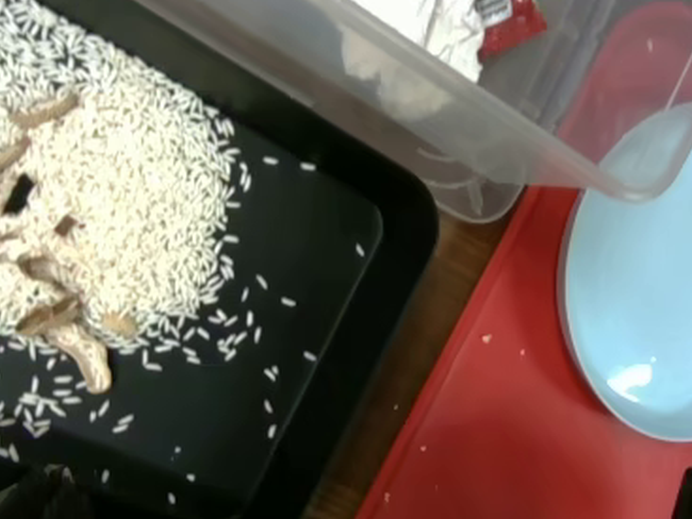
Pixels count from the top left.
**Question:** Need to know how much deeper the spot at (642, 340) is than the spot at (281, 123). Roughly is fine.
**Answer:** 0.07 m

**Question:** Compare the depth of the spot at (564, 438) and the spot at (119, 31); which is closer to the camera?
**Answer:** the spot at (119, 31)

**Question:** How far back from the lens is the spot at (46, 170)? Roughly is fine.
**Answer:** 0.24 m

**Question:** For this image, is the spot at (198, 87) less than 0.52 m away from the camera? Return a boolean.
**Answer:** true

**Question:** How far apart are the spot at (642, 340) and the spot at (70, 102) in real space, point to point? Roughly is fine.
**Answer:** 0.31 m

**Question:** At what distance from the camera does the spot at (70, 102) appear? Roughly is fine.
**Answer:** 0.25 m

